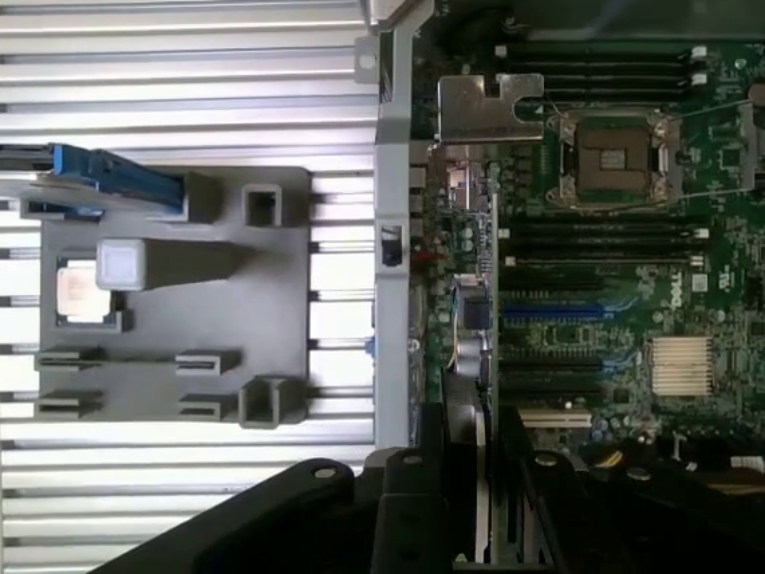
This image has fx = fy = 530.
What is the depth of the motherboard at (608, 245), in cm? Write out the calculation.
Real size ≈ 30.2 cm
Endpoints: (608, 43), (608, 441)
Size in pixels = 441 − 43 = 398 px
Depth = focal length × real size ÷ size in pixels = 530 × 30.2 ÷ 398 = 40.2 cm
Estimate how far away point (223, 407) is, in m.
0.399
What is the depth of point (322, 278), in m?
0.425
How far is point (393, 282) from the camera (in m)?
0.256
